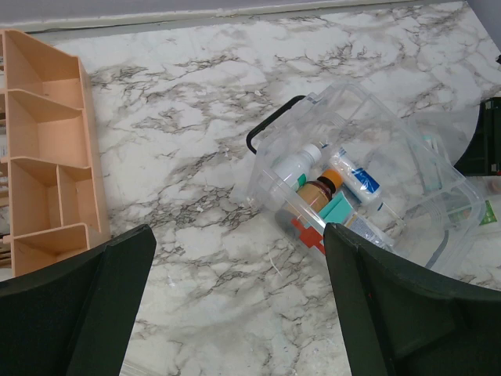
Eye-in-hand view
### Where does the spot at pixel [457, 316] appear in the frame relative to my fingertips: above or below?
Below.

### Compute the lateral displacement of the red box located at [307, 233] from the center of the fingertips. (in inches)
Right: 2.7 inches.

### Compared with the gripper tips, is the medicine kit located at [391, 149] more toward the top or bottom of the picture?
Top.

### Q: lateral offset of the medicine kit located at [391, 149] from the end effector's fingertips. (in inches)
Right: 8.9 inches.

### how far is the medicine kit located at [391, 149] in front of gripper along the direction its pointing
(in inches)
About 10.8 inches.

